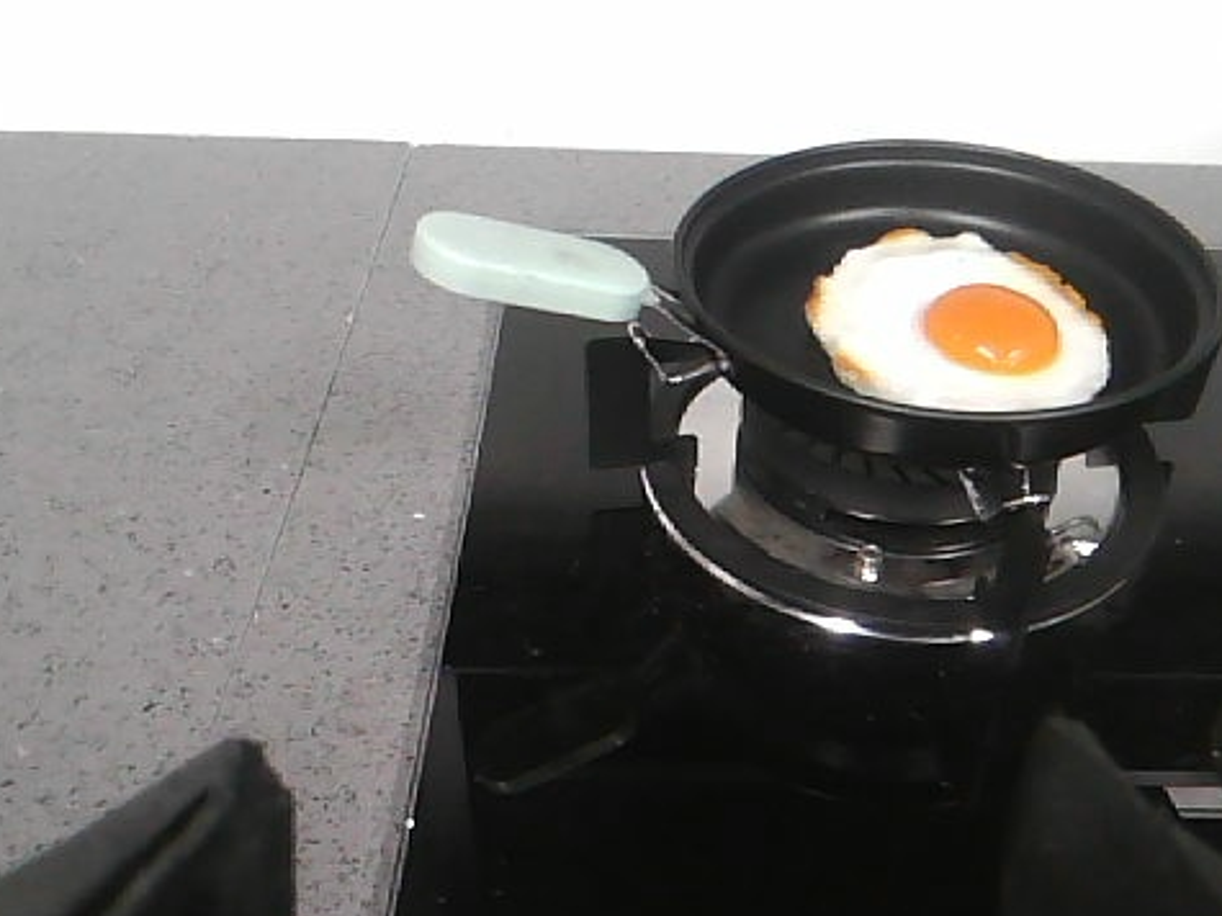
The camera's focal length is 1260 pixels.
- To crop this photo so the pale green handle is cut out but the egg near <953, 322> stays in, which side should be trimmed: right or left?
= left
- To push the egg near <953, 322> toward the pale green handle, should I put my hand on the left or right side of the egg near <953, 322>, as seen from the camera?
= right
